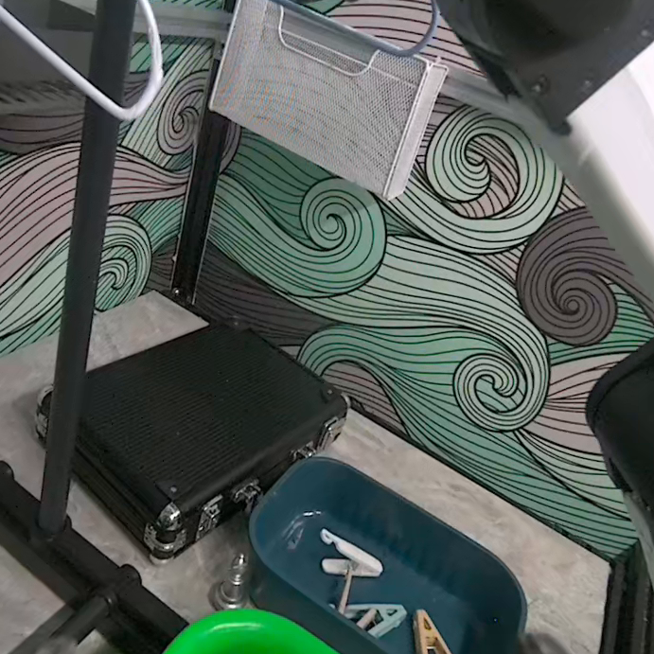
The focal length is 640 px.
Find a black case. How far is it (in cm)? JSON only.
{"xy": [201, 415], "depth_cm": 67.2}
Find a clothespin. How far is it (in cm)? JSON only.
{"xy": [433, 645], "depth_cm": 57.5}
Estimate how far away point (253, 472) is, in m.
0.639
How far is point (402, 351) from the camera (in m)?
0.896
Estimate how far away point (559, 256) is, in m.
0.758
